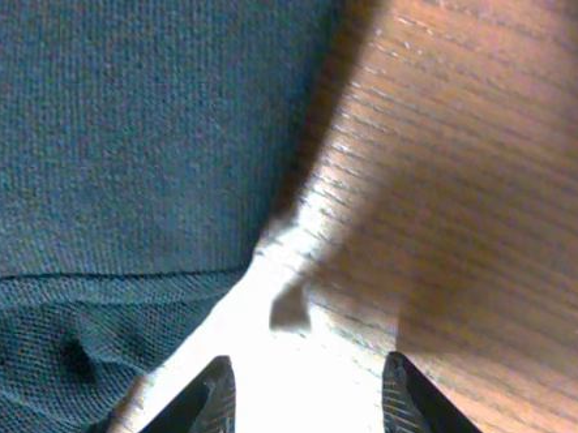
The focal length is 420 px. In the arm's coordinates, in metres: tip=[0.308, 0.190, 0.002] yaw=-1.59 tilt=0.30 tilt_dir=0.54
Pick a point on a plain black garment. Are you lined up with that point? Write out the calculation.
Plain black garment: pixel (97, 116)
Spot straight below the gripper: (316, 356)
Offset right in the picture: about -0.039 m
Offset up in the picture: about 0.059 m
Picture right, in the arm's axes = (cos(yaw), sin(yaw)) = (cos(-1.59), sin(-1.59)) = (-0.019, -1.000)
Picture up, in the arm's axes = (-sin(yaw), cos(yaw)) = (1.000, -0.019)
Move = offset right * picture right + offset up * picture up = -0.039 * (-0.019, -1.000) + 0.059 * (1.000, -0.019) = (0.060, 0.038) m
Goal = tip + move = (0.308, 0.190) + (0.060, 0.038) = (0.368, 0.228) m
Distance to move = sqrt(0.060^2 + 0.038^2) = 0.071 m
Lined up (within 0.02 m)? 0.071 >= 0.02, so no
